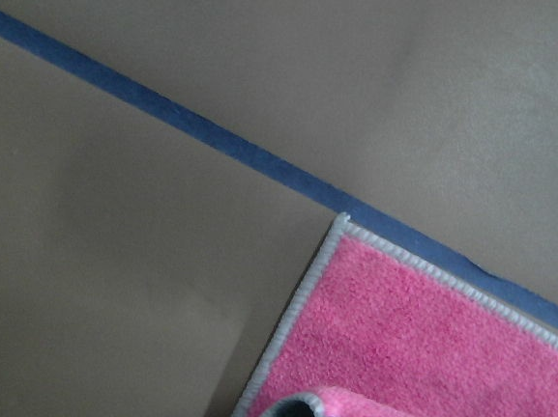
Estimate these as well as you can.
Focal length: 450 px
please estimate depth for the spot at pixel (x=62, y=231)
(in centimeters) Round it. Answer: 20 cm.
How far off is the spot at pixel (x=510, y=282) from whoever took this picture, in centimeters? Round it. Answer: 21 cm.
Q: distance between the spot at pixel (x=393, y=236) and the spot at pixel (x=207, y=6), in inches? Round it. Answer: 5 in.
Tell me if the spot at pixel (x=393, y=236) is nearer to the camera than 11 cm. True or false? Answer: False.
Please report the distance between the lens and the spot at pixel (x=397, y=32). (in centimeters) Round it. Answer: 21 cm.
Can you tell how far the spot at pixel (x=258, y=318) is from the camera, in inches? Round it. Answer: 8 in.
